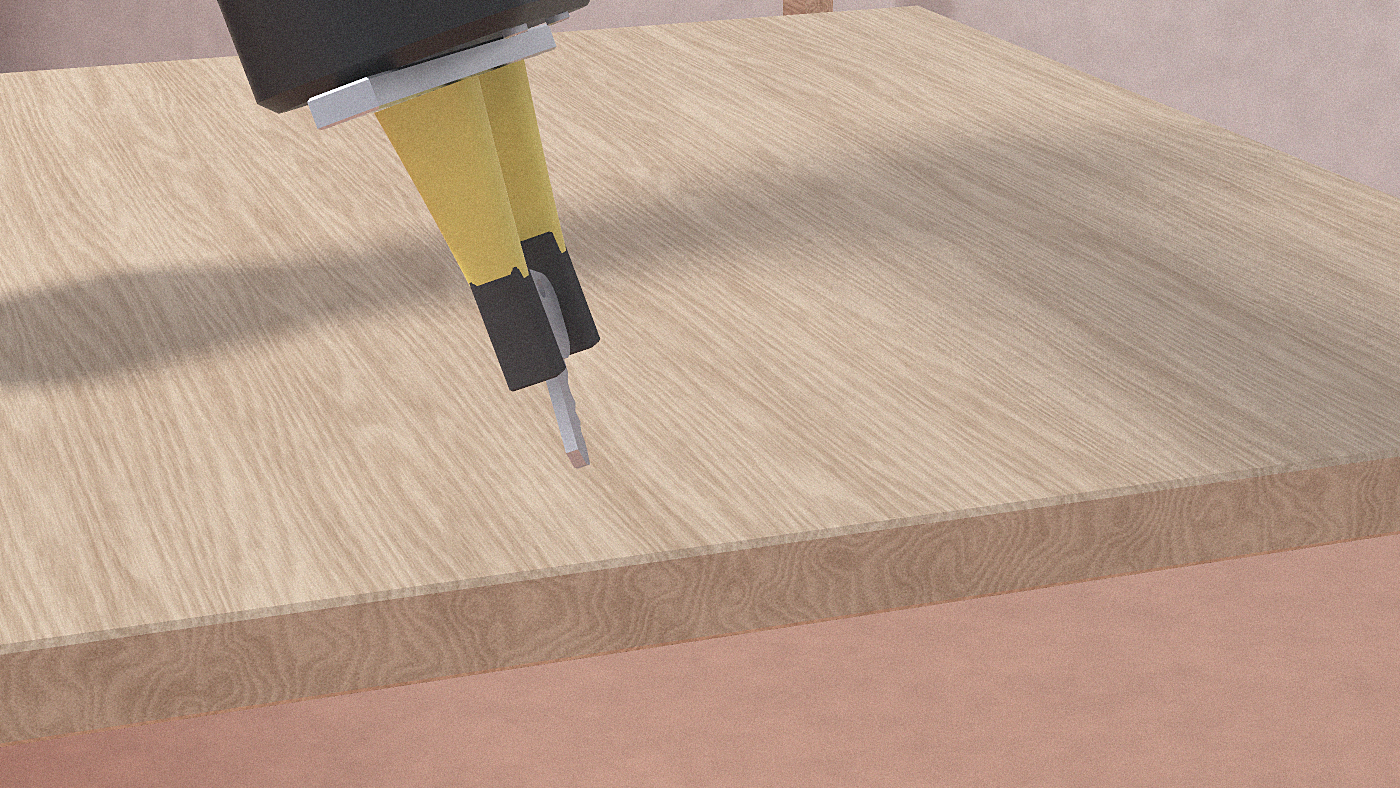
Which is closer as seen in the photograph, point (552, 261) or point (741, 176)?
point (552, 261)

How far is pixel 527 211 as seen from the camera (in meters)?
0.55

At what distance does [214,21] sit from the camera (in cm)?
498.6

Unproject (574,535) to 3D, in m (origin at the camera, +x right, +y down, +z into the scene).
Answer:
(-0.036, 0.041, 0.764)

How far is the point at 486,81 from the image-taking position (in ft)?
1.79

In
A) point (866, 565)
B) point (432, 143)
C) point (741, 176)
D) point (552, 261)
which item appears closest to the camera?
point (432, 143)

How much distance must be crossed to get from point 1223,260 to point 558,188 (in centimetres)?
29.3

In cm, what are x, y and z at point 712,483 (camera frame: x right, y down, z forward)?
(0.4, 2.7, 80.3)

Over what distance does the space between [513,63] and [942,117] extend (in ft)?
2.48

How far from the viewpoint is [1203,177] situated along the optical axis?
3.816ft

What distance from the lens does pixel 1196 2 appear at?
396.0 centimetres

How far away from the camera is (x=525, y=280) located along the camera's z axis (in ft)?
1.71

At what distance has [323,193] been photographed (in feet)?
3.77

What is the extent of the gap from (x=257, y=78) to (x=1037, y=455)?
1.269 feet

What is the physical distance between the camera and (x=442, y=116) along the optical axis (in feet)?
1.68

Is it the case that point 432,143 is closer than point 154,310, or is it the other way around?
point 432,143

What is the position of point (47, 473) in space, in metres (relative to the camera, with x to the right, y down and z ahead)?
(-0.200, 0.024, 0.817)

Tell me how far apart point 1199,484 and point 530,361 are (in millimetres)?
339

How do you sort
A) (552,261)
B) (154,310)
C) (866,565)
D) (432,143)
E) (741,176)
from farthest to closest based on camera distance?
(741,176) → (154,310) → (866,565) → (552,261) → (432,143)

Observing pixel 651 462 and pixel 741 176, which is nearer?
pixel 651 462

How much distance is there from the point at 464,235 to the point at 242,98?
848mm

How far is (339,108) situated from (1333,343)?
54.3 centimetres

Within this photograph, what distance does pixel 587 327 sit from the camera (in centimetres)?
55.1
